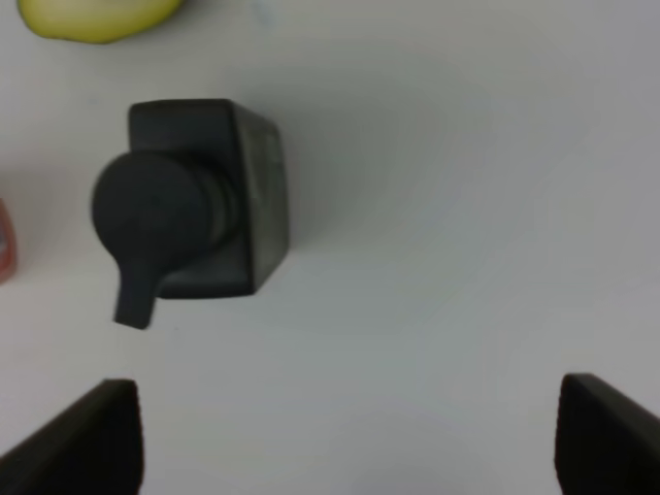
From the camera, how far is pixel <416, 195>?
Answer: 29.4 centimeters
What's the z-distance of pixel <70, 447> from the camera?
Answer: 9.2 centimeters
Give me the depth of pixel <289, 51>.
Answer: 29.0 centimeters
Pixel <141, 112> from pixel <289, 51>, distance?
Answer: 11.4 centimeters
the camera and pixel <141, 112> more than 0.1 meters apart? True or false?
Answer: True
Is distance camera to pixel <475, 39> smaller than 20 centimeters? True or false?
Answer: False
